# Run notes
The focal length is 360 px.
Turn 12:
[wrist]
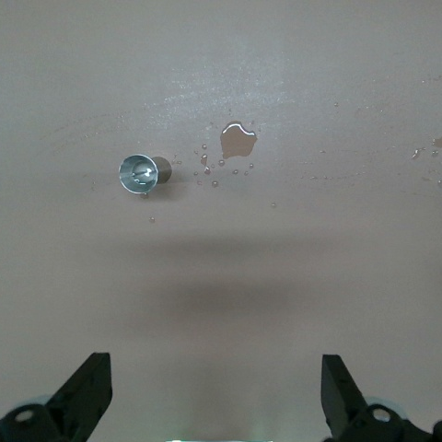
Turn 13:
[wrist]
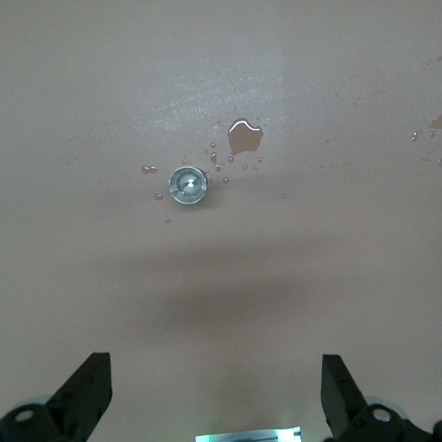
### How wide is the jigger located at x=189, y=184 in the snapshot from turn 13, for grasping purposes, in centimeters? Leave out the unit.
5.9

